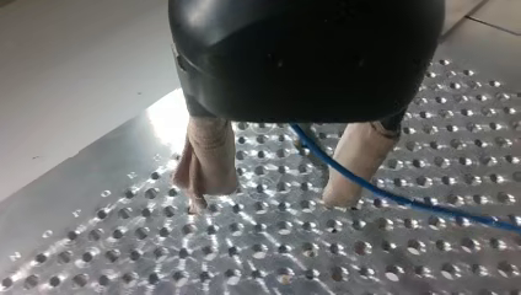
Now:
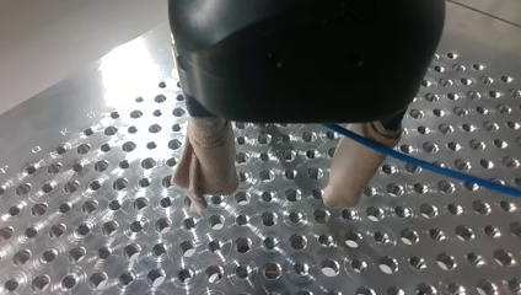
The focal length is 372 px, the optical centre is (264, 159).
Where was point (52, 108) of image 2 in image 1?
[118, 151]
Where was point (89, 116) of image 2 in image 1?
[155, 159]
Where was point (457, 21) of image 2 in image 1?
[518, 54]
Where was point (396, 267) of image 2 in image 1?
out of view
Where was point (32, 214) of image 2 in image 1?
[106, 261]
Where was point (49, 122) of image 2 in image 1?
[116, 165]
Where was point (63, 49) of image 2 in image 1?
[124, 90]
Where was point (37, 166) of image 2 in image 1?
[107, 211]
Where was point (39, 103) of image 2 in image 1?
[105, 146]
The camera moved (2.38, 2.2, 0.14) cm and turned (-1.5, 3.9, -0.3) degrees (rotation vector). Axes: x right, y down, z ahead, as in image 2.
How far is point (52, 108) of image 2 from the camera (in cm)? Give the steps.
In image 1: (118, 151)
Lens distortion: small
Corrected for the turn = (118, 151) rotated by (1.5, -3.9, 0.3) degrees = (88, 140)
Parallax in x = 88 - 52 = 36 px
Pixels from centre = 88 - 264 = -176 px
Depth = (focal length · move right - pixels from centre · move ahead) / parallax = (372 · 2.38 - (-176) · 0.14) / 36 = (885.36 - (-24.64)) / 36 = 910 / 36 = 25.3 cm
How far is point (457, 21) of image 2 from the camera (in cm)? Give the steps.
In image 1: (518, 54)
Lens distortion: small
Corrected for the turn = (518, 54) rotated by (1.5, -3.9, 0.3) degrees = (485, 49)
Parallax in x = 485 - 457 = 28 px
Pixels from centre = 485 - 264 = 221 px
Depth = (focal length · move right - pixels from centre · move ahead) / parallax = (372 · 2.38 - 221 · 0.14) / 28 = (885.36 - 30.94) / 28 = 854.42 / 28 = 30.5 cm
